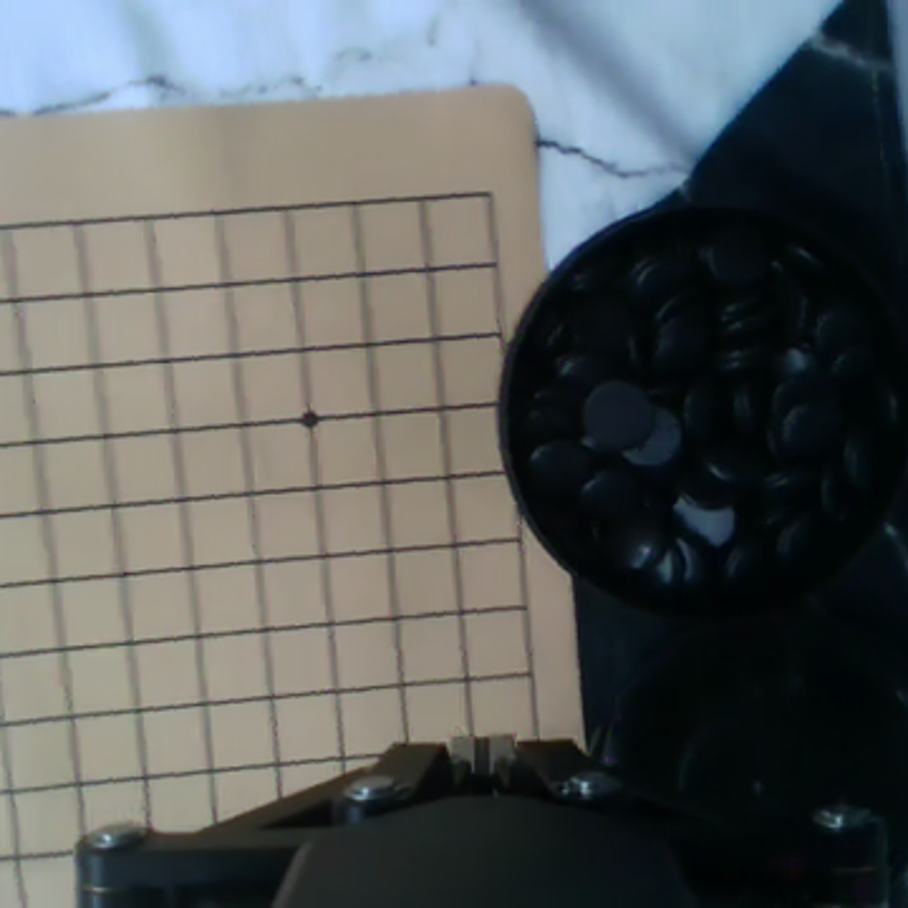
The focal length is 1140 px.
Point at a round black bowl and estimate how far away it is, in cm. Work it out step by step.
Pixel: (707, 402)
Edges: (704, 208), (704, 614)
Apparent size = 614 − 208 = 406 px
Physical size ≈ 12.6 cm
Depth = focal length × physical size ÷ apparent size = 1140 × 12.6 ÷ 406 = 35.4 cm
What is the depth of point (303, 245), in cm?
37.8
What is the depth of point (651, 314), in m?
0.348
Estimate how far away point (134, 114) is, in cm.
36.9
